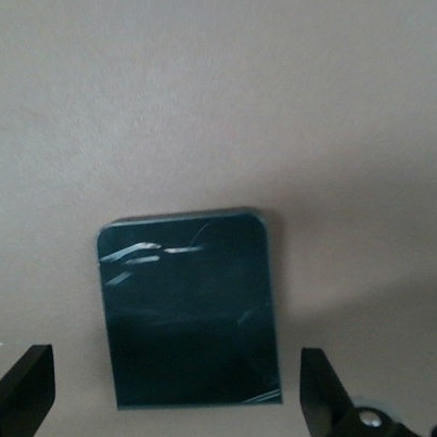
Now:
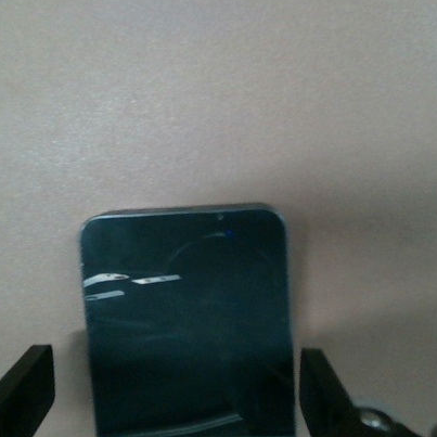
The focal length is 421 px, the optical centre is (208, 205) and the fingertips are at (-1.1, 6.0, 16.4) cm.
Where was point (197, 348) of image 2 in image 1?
[197, 331]
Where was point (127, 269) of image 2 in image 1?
[136, 267]
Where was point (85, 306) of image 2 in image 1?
[102, 297]
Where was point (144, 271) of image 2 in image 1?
[151, 268]
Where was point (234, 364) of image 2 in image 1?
[228, 343]
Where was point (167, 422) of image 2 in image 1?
[176, 392]
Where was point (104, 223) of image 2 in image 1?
[116, 230]
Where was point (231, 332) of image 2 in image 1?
[224, 317]
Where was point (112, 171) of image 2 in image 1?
[121, 183]
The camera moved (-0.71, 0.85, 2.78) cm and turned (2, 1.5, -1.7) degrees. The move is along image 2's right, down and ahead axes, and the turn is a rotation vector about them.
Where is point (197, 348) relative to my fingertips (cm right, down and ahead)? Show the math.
In image 1: (197, 331)
Lens distortion: small
Corrected for the turn = (197, 331) rotated by (-2, -1.5, 1.7) degrees = (182, 347)
Parallax in x = 182 − 197 = -15 px
Pixels from centre = 182 − 208 = -26 px
Depth = (focal length × move right − pixels from centre × move ahead) ÷ parallax = (421 × (-0.71) − (-26) × 2.78) ÷ (-15) = (-298.91 − (-72.28)) ÷ (-15) = -226.63 ÷ (-15) = 15.1 cm
Right of the camera = (x − centre x) × depth ÷ focal length = (197 − 208) × 15.1 ÷ 421 = -0.4 cm
Down from the camera = (y − centre y) × depth ÷ focal length = (348 − 205) × 15.1 ÷ 421 = 5.1 cm
From the fingertips = (right, down, depth) − fingertips = (-0.4, 5.1, 15.1) − (-1.1, 6.0, 16.4) = (0.7, -0.9, -1.3) cm
Between the fingers? yes
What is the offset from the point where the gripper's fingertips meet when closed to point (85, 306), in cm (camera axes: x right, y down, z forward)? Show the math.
In image 1: (102, 297)
Lens distortion: small
Corrected for the turn = (102, 297) rotated by (-2, -1.5, 1.7) degrees = (86, 310)
Parallax in y = 310 − 306 = 4 px, too small to triangulate
Depth ≈ 14.9 cm
Right of the camera = (x − centre x) × depth ÷ focal length = (85 − 208) × 14.9 ÷ 421 = -4.4 cm
Down from the camera = (y − centre y) × depth ÷ focal length = (306 − 205) × 14.9 ÷ 421 = 3.6 cm
From the fingertips = (right, down, depth) − fingertips = (-4.4, 3.6, 14.9) − (-1.1, 6.0, 16.4) = (-3.3, -2.4, -1.5) cm
Between the fingers? no
